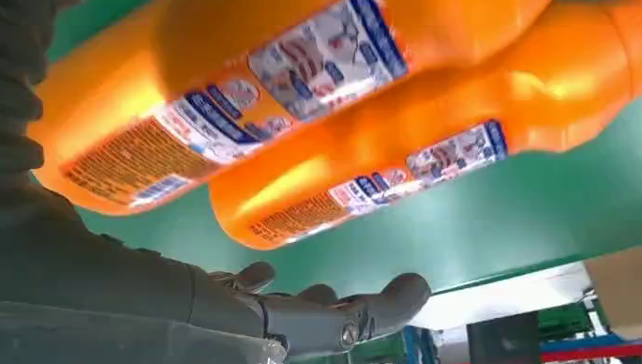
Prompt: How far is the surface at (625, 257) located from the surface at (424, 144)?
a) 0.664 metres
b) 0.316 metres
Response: a) 0.664 metres

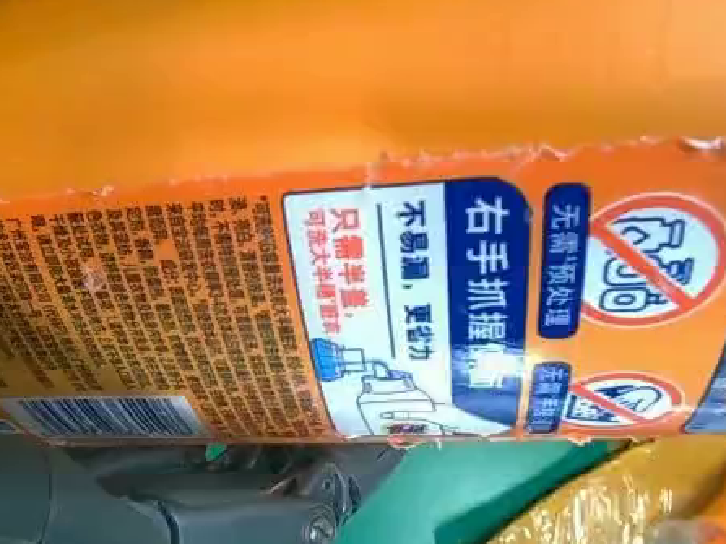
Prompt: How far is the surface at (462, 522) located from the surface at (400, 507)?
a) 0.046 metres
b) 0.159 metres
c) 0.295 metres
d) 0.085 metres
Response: a) 0.046 metres

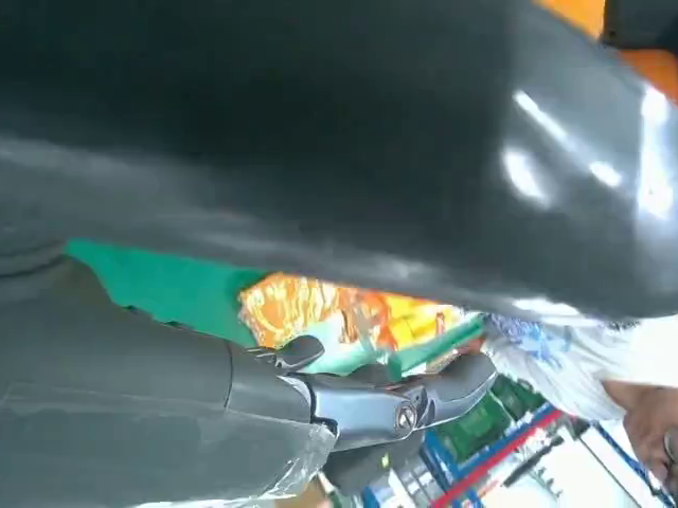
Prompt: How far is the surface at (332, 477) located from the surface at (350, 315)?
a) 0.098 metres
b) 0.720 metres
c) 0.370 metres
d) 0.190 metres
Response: c) 0.370 metres

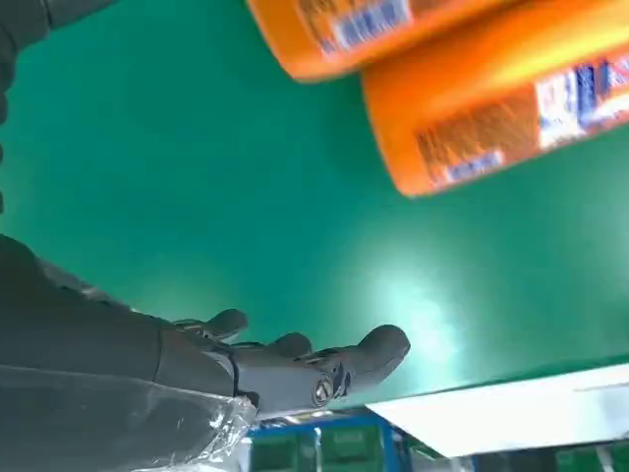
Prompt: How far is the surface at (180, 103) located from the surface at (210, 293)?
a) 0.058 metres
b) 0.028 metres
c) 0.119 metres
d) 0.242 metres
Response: d) 0.242 metres

